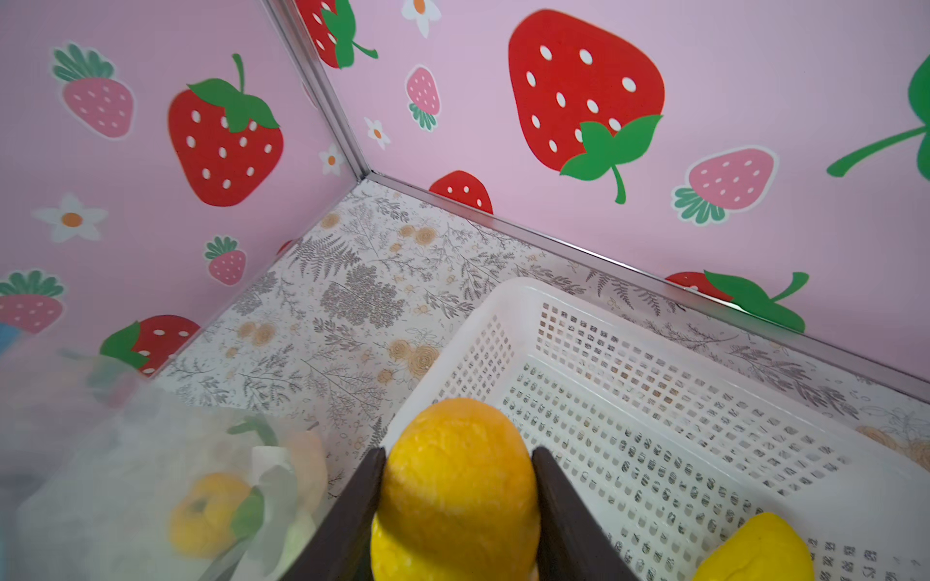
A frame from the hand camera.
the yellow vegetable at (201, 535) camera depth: 0.29 m
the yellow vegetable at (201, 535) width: 0.05 m
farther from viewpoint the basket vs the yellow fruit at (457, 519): the basket
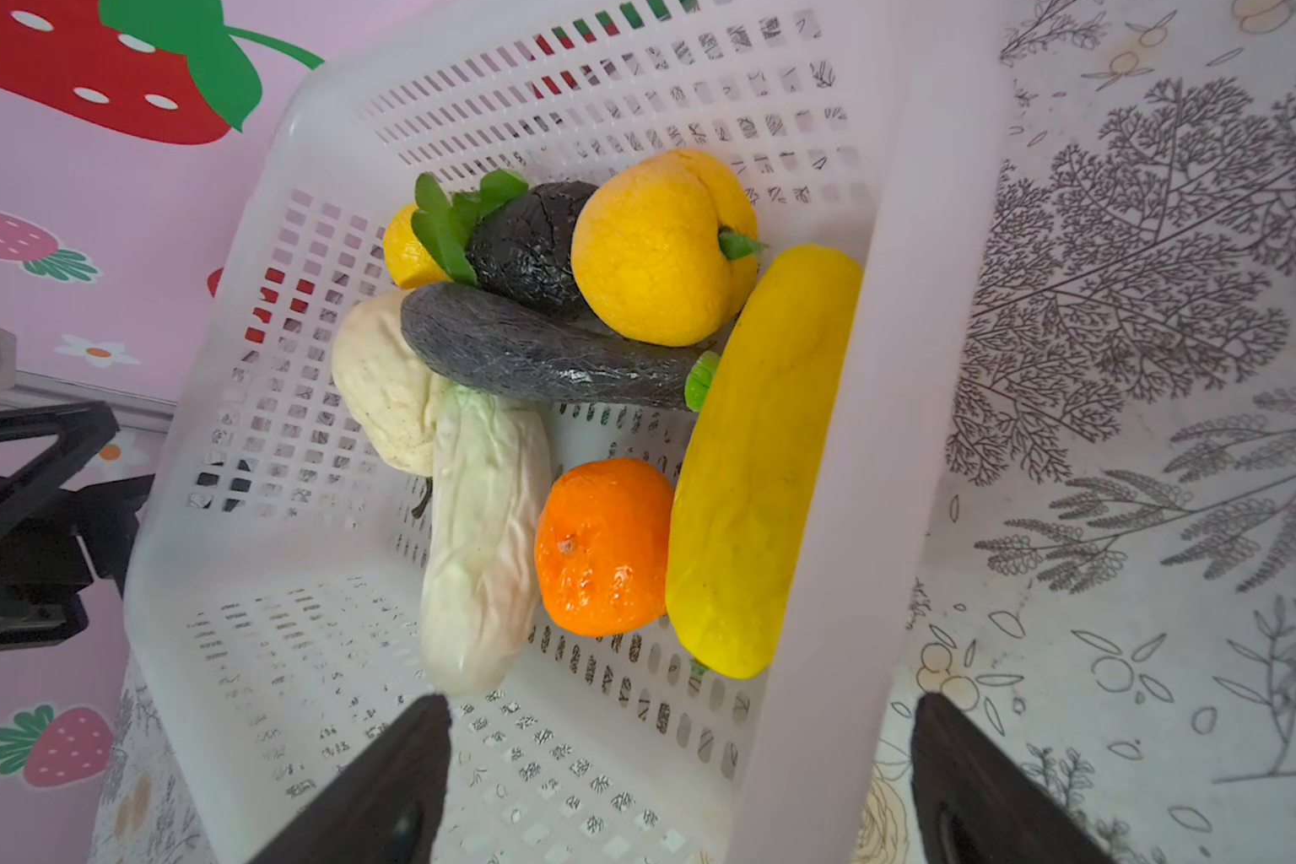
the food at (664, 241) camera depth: 0.17 m
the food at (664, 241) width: 0.06 m
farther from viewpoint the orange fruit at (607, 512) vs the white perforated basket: the orange fruit
